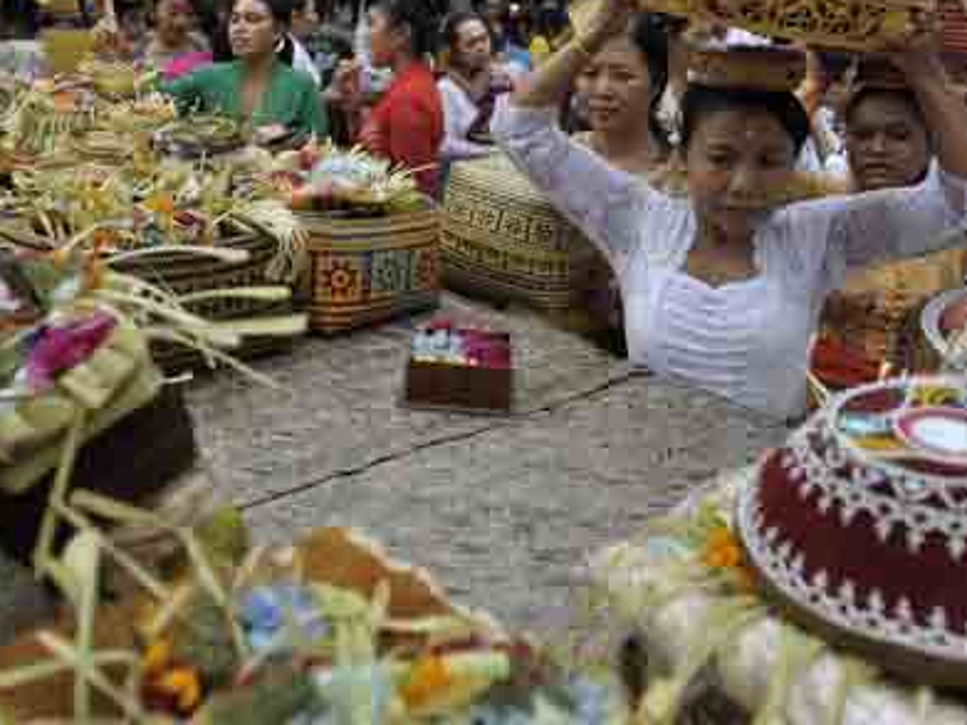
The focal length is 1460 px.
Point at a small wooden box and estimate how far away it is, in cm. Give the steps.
Pixel: (463, 382)
Edges: (404, 392), (510, 374)
Size in the image = sqrt((510 - 404)^2 + (392 - 374)^2) = 108 px
Actual size ≈ 14.4 cm
Depth = focal length * actual size / size in the image = 1460 * 14.4 / 108 = 194.7 cm
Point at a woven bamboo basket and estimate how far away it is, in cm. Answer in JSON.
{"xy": [767, 3], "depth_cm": 176.6}
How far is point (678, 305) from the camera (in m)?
2.212
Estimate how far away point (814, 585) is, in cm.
127.3
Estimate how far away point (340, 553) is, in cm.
132.4
